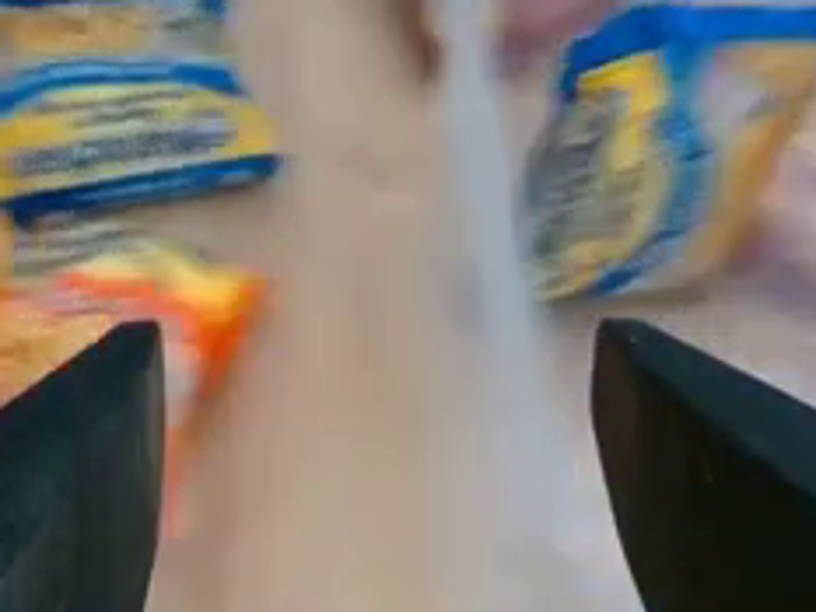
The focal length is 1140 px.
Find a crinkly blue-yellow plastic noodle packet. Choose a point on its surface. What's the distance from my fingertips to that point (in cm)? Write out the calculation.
Where the fingertips would meet: pixel (396, 364), depth ≈ 10.9 cm
Crinkly blue-yellow plastic noodle packet: pixel (688, 89), depth ≈ 41.6 cm
Ahead = object depth − fingertip depth = 41.6 − 10.9 = 30.7 cm
Right of the fingertips ≈ 13.7 cm
Down from the fingertips ≈ -4.8 cm
Distance = √(ahead² + right² + down²) = √(30.7² + 13.7² + (-4.8)²) = 34.0 cm
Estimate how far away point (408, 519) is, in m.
0.409
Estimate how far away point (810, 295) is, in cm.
51.2
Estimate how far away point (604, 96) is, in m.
0.417
